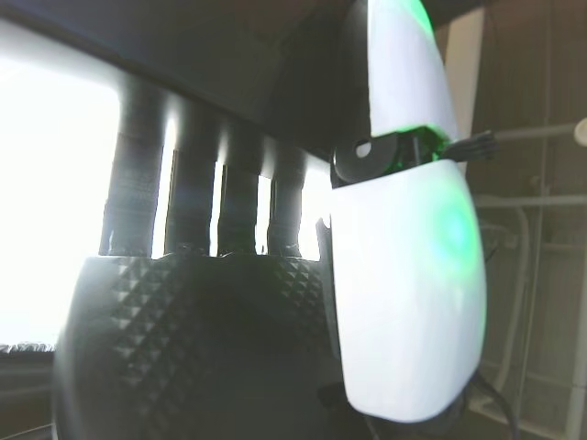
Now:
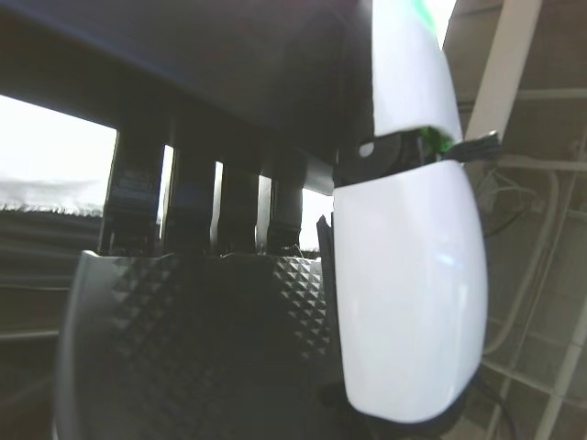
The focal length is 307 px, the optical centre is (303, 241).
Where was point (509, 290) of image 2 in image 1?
[499, 331]
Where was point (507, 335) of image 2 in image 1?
[505, 380]
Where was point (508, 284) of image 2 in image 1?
[497, 325]
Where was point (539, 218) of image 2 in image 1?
[515, 254]
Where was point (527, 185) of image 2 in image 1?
[497, 222]
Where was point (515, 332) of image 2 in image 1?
[512, 376]
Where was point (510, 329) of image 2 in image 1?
[507, 374]
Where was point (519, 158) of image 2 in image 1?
[484, 196]
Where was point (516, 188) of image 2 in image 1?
[487, 226]
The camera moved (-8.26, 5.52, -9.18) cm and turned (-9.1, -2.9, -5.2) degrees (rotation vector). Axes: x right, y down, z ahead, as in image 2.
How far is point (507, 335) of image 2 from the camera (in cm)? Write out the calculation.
Match in image 1: (505, 380)
Lens distortion: too large to triangulate
Depth ≈ 208.2 cm
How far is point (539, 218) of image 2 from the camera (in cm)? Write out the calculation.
Match in image 1: (515, 254)
Lens distortion: too large to triangulate
Depth ≈ 194.7 cm
